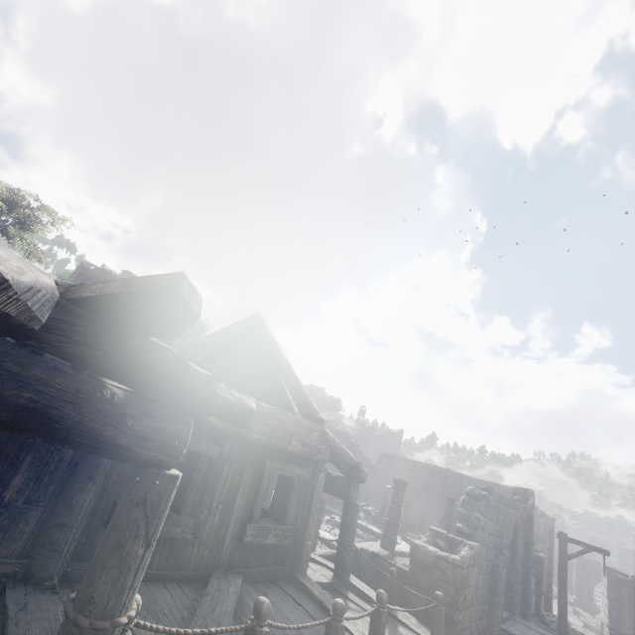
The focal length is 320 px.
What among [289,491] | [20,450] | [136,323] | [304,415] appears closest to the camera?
[136,323]

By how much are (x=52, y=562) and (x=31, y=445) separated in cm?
138

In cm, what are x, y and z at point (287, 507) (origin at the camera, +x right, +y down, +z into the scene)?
(-63, 398, 666)

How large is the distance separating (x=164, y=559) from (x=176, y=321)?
184 inches

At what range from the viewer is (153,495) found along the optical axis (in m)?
2.78

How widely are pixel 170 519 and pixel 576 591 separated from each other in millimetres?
66951

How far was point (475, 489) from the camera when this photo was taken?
11.8 m

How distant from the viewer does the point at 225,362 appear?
463 inches

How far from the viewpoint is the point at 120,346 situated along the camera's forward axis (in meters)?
2.53

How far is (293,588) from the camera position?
6207mm

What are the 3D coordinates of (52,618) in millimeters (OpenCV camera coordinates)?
(-2731, 3099, 3268)

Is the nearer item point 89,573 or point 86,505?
point 89,573

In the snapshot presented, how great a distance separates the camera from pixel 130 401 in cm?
273

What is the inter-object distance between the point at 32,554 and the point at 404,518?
120 feet

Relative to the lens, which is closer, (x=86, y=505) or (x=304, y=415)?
(x=86, y=505)

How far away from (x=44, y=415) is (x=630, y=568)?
12382cm

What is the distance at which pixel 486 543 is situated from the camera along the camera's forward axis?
1118cm

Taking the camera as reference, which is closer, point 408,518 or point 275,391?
point 275,391

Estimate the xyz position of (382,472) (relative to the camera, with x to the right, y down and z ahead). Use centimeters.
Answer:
(808, 1930, 3947)

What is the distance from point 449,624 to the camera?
7.66m

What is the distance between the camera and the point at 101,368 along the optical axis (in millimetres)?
2502

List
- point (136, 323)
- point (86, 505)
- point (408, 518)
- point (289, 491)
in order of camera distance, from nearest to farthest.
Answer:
point (136, 323), point (86, 505), point (289, 491), point (408, 518)

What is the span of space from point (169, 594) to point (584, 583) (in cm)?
6641
